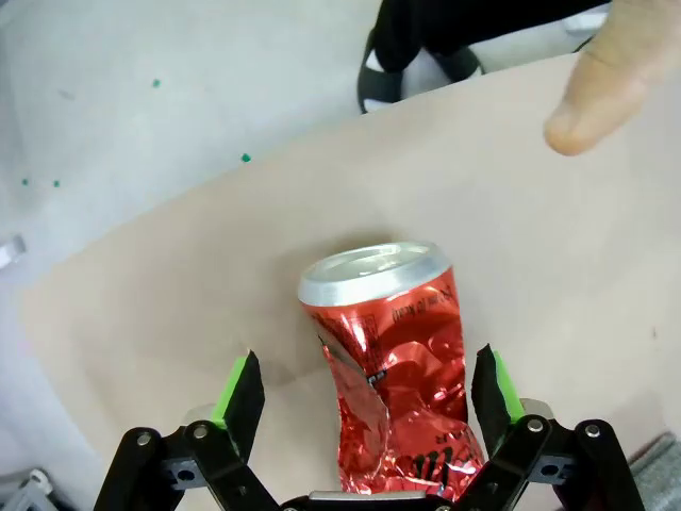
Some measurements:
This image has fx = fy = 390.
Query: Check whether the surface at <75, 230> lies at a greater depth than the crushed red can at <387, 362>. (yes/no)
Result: Yes.
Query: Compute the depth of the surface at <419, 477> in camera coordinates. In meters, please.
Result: Roughly 0.121 meters.
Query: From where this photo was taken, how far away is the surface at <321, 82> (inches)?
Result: Roughly 37.7 inches.
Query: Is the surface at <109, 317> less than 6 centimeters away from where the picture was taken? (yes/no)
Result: No.
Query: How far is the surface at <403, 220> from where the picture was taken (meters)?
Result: Roughly 0.154 meters.
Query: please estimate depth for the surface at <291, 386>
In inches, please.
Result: Roughly 6.3 inches.
